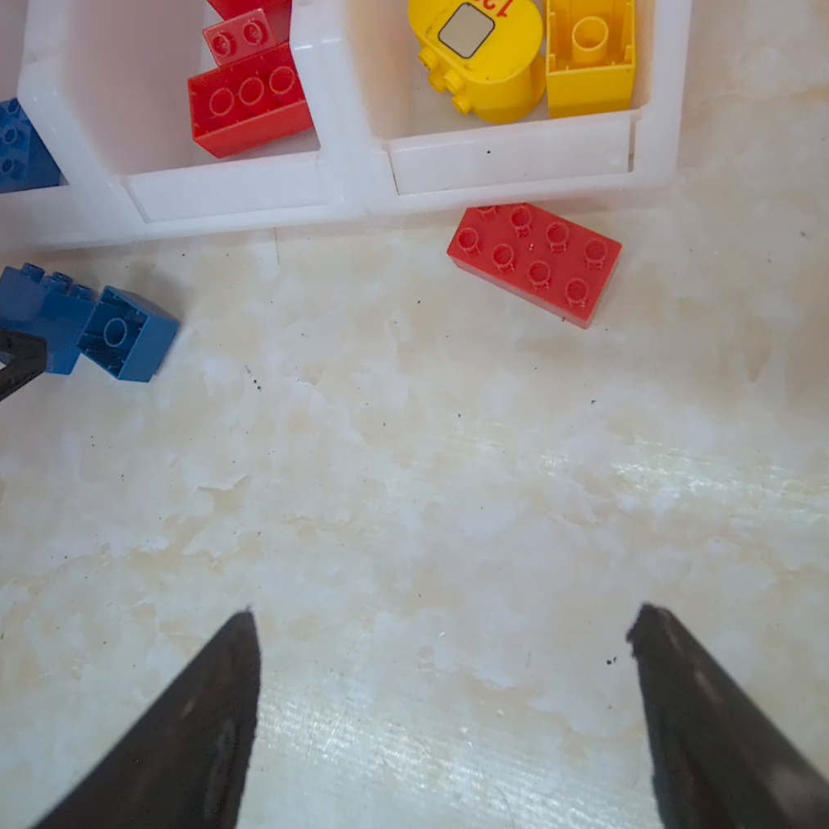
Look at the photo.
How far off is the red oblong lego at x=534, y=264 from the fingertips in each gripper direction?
The move is 3.5 centimeters right, 1.5 centimeters up and 14.3 centimeters forward.
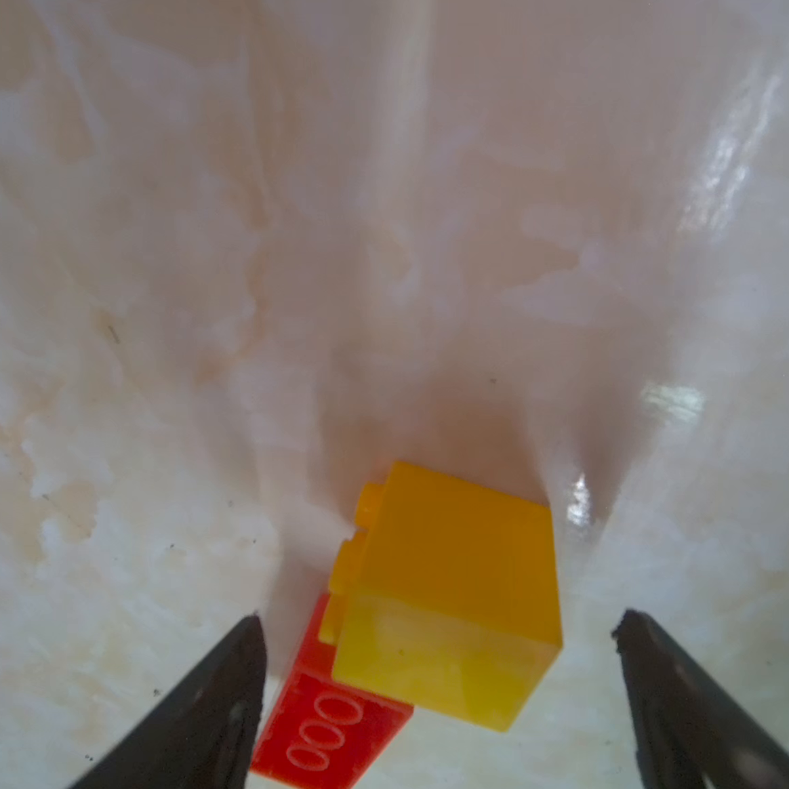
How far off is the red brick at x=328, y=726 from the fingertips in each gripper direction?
The move is 3.0 centimeters left, 4.4 centimeters down and 0.9 centimeters forward.
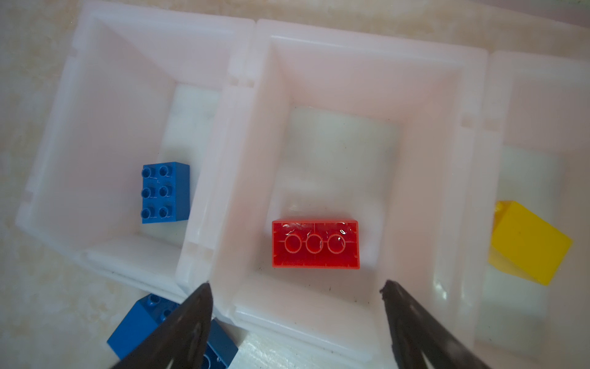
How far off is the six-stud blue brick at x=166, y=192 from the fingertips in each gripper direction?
The move is 11.0 centimeters left, 0.2 centimeters up and 8.7 centimeters forward.
